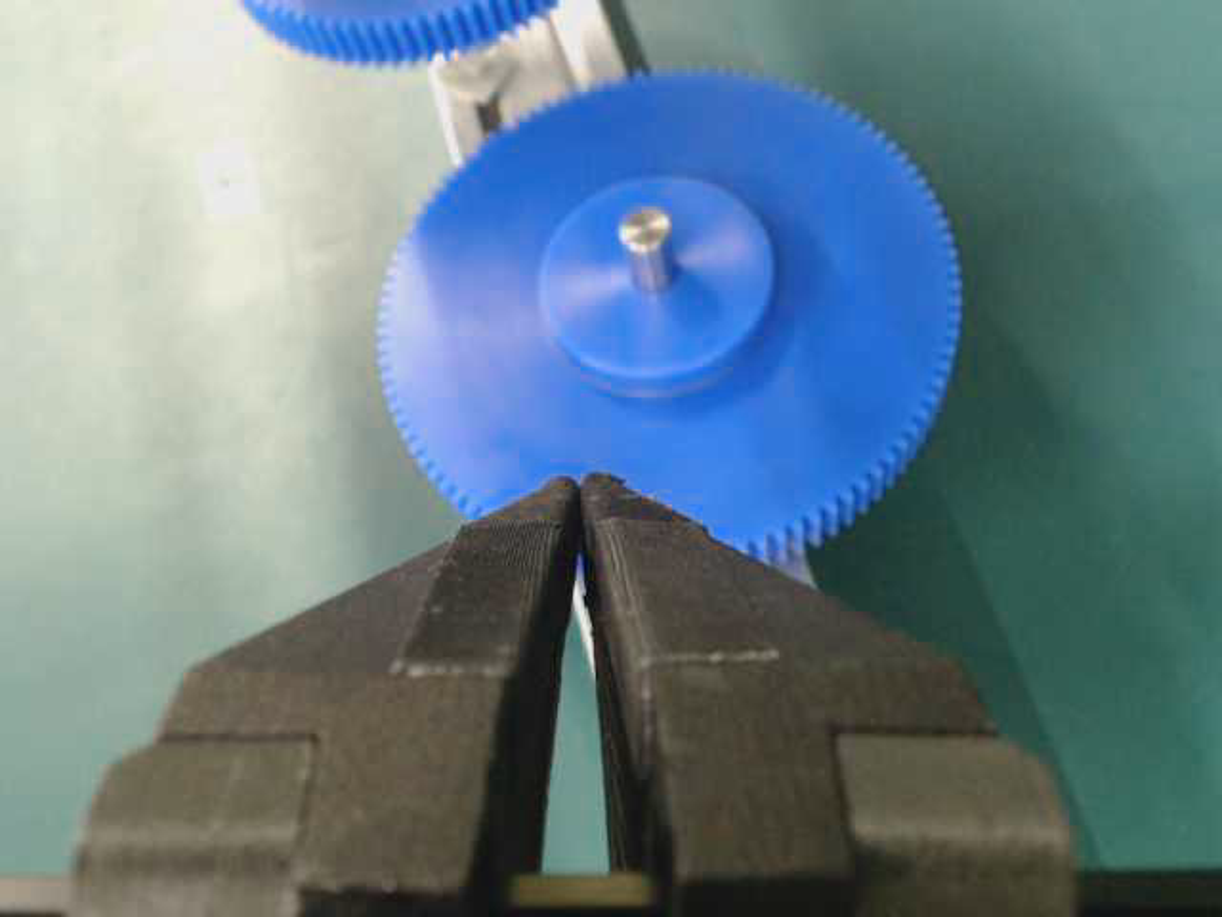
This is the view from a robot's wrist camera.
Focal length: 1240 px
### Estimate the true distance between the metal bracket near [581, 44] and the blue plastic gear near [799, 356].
153 mm

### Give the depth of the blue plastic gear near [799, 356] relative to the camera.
301 mm

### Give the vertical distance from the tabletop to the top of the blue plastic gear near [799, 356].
62 mm

